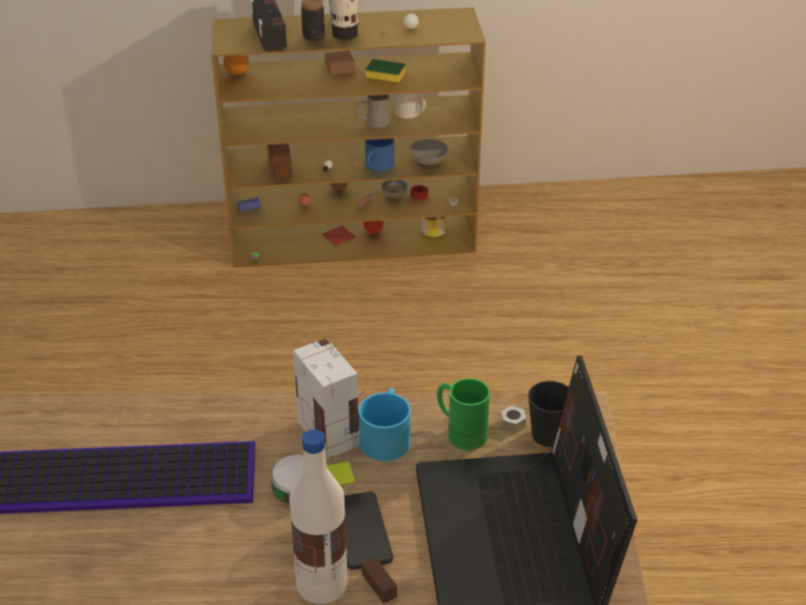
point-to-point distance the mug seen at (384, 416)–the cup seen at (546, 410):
0.28 m
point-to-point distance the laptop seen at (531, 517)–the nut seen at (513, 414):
0.24 m
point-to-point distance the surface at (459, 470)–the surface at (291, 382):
1.60 m
